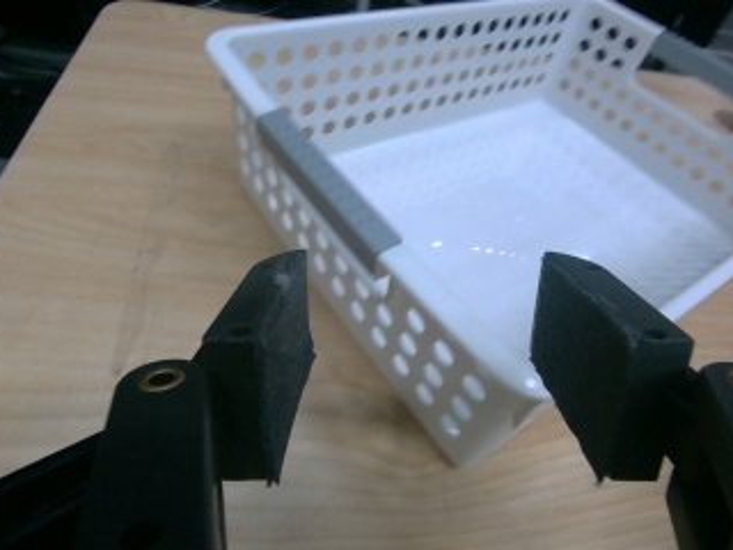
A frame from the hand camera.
> Tell me which of the basket seen at [532, 147] and the spot at pixel [459, 347] sits nearer to the lens.
The closer one is the spot at pixel [459, 347].
> How far from the camera would you say the spot at pixel [111, 351] is?
Somewhere near 202 mm.
> What distance separates the basket seen at [532, 147] from the spot at pixel [301, 450]?
266 mm
> How far is the spot at pixel [342, 124] from me, looking through this camera?
290 mm from the camera.
> Give me the range from the camera to the spot at pixel [413, 512].
About 181 mm.
> How much distance separates the camera from the spot at pixel [301, 450]?
About 189 mm from the camera.
